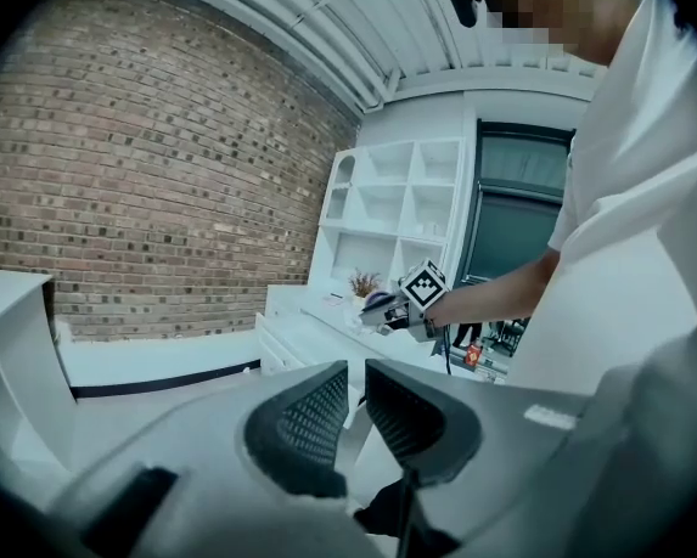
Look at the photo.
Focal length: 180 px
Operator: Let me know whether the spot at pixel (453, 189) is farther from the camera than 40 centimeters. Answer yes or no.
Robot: yes
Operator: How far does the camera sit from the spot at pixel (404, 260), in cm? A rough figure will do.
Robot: about 115 centimeters
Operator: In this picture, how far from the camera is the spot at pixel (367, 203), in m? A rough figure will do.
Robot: about 1.41 meters
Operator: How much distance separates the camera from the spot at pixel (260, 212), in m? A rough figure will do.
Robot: about 1.18 meters
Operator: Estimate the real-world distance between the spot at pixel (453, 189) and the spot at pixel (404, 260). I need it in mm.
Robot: about 523 millimeters
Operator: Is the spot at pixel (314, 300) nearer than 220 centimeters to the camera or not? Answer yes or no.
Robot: yes
